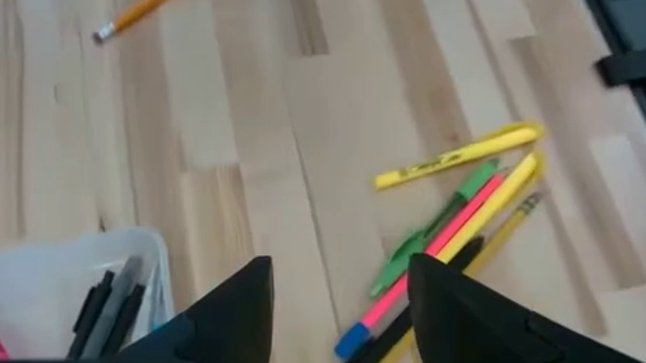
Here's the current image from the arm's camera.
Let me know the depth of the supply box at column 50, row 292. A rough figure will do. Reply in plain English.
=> That's 285 millimetres.
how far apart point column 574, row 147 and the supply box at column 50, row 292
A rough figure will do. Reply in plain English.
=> I'd say 391 millimetres.
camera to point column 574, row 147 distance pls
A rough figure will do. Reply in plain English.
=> Approximately 356 millimetres.
